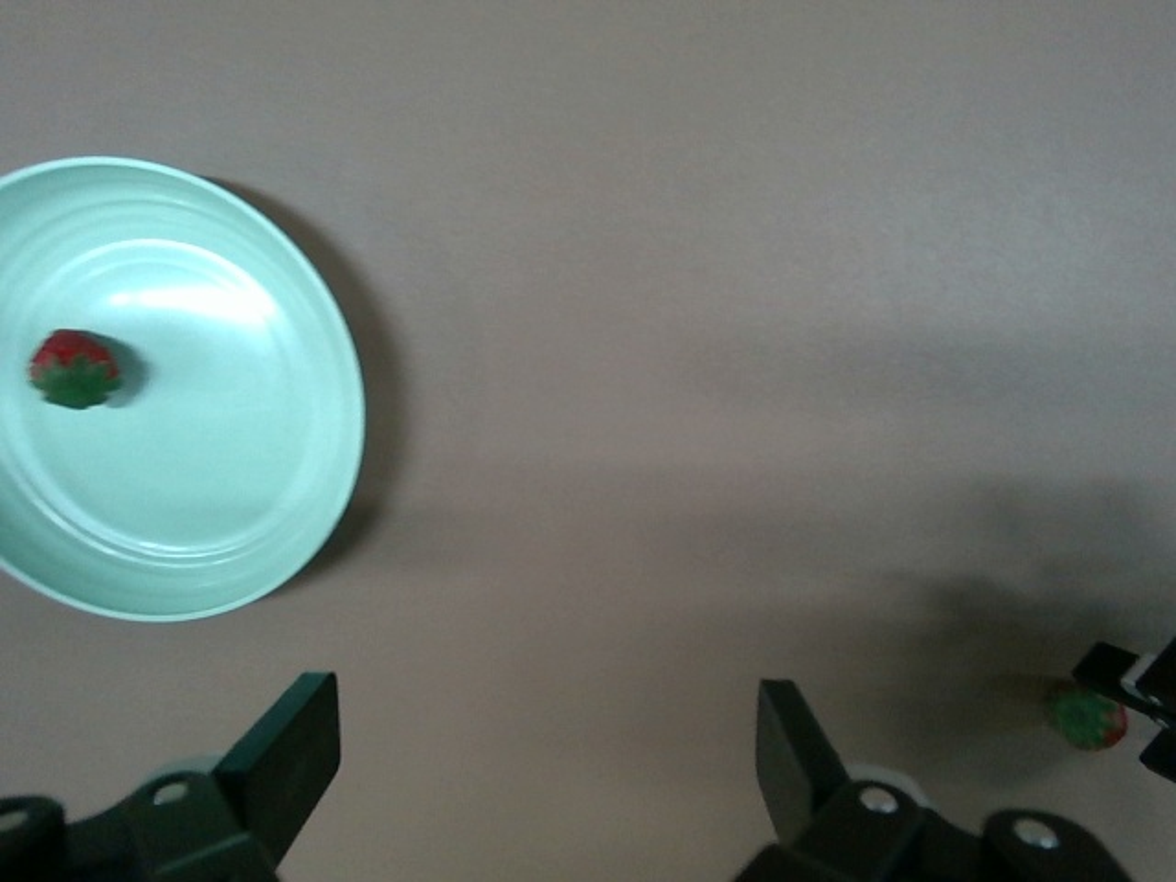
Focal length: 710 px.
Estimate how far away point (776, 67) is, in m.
0.296
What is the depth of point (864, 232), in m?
0.311
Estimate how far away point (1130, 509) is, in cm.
33.7
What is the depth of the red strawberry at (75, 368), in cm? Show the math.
Real span ≈ 3.0 cm
Edges: (46, 399), (100, 344)
Span in the image = sqrt((100 - 46)^2 + (399 - 344)^2) = 77 px
Distance = focal length * real span / span in the image = 710 * 3.0 / 77 = 27.7 cm
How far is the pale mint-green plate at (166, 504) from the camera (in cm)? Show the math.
Real span ≈ 19.3 cm
Edges: (181, 173), (181, 618)
Span in the image = 618 - 173 = 445 px
Distance = focal length * real span / span in the image = 710 * 19.3 / 445 = 30.8 cm
